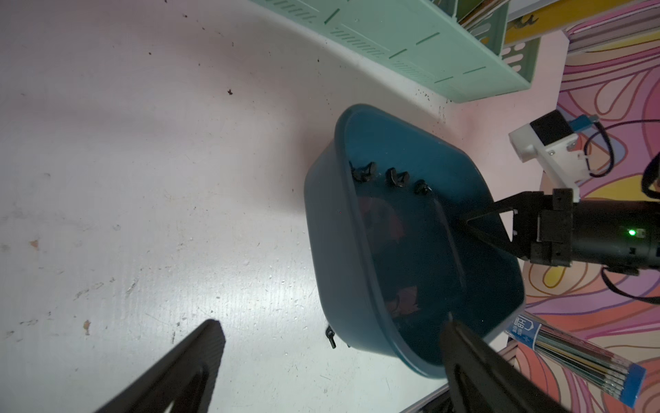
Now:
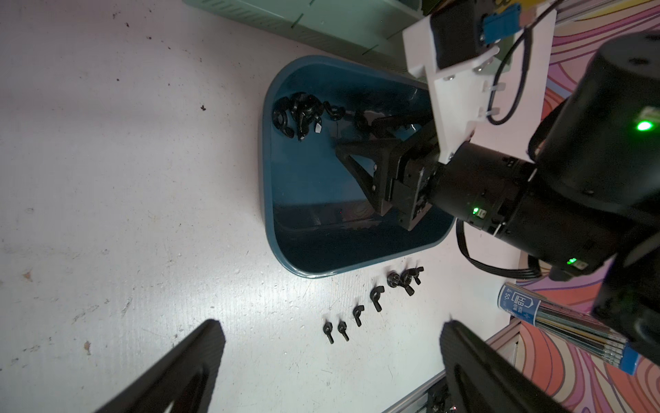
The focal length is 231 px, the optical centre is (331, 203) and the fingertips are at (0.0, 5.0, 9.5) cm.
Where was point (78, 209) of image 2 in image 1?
[94, 180]
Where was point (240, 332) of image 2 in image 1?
[243, 327]
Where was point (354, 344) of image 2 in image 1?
[355, 351]
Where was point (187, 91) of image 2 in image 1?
[216, 73]
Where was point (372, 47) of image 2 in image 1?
[400, 51]
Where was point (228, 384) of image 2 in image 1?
[226, 382]
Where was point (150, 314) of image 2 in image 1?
[154, 298]
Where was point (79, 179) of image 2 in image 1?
[99, 150]
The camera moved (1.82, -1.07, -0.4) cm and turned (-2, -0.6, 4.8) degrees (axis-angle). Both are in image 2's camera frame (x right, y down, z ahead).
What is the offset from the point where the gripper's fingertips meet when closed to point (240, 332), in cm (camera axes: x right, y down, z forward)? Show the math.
Same point in image 1: (243, 327)
Lens distortion: small
With the camera's turn undone = (243, 327) rotated by (2, 0.6, -4.8) degrees = (257, 323)
Parallax in x = 257 − 240 = 17 px
Pixels from centre = 257 − 331 = -74 px
Depth = (focal length × move right − pixels from centre × move ahead) ÷ parallax = (231 × 1.82 − (-74) × (-0.4)) ÷ 17 = (420.42 − 29.6) ÷ 17 = 390.82 ÷ 17 = 23.0 cm
Right of the camera ≈ -9.0 cm
Down from the camera ≈ 12.2 cm
From the fingertips = (right, down, depth) − fingertips = (-9.0, 12.2, 23.0) − (0.0, 5.0, 9.5) = (-9.0, 7.2, 13.5) cm
Would the fingertips close on that exact spot? no
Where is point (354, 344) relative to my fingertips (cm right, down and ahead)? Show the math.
Same point in image 1: (355, 351)
Lens distortion: small, but non-square pixels can throw off triangulation
Depth ≈ 32.0 cm
Right of the camera ≈ 3.3 cm
Down from the camera ≈ 18.4 cm
From the fingertips = (right, down, depth) − fingertips = (3.3, 18.4, 32.0) − (0.0, 5.0, 9.5) = (3.3, 13.4, 22.5) cm
Would the fingertips close on that exact spot? no
